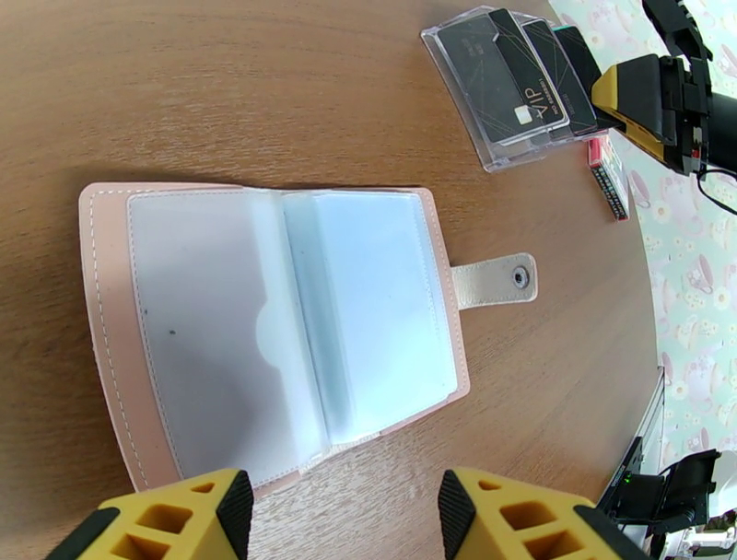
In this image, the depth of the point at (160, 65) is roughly 12cm.
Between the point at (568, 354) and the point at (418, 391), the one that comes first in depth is the point at (418, 391).
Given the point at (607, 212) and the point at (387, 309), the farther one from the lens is the point at (607, 212).
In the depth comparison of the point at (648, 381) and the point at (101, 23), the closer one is the point at (101, 23).
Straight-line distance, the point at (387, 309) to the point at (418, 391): 4cm.
